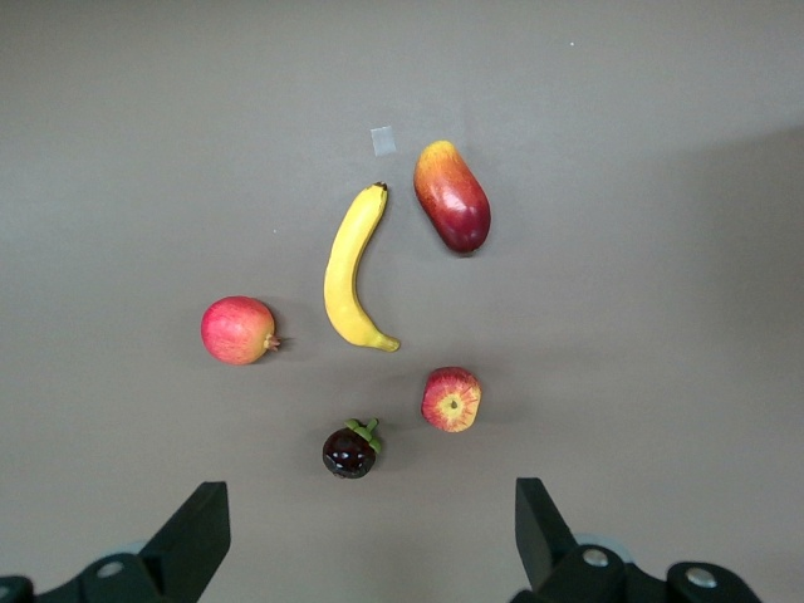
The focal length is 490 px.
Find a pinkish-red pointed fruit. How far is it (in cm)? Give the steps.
Location: (240, 329)
Opposite edges: (203, 339), (275, 322)
Size in the image = sqrt((275 - 203)^2 + (339 - 322)^2) = 74 px
Physical size: about 7.8 cm
Distance from the camera = focal length * physical size / size in the image = 490 * 7.8 / 74 = 51.6 cm
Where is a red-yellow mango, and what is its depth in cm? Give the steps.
Location: (452, 196)
Opposite edges: (423, 151), (481, 245)
Size in the image = sqrt((481 - 423)^2 + (245 - 151)^2) = 110 px
Physical size: about 11.6 cm
Distance from the camera = focal length * physical size / size in the image = 490 * 11.6 / 110 = 51.7 cm
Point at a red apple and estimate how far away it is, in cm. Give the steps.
Location: (451, 400)
Opposite edges: (444, 430), (459, 369)
Size in the image = sqrt((459 - 444)^2 + (430 - 369)^2) = 63 px
Physical size: about 6.8 cm
Distance from the camera = focal length * physical size / size in the image = 490 * 6.8 / 63 = 52.9 cm
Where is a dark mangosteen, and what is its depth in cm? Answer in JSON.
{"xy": [349, 450], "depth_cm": 54.8}
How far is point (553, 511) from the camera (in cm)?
12.7
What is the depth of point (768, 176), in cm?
52.9
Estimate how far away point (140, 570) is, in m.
0.10
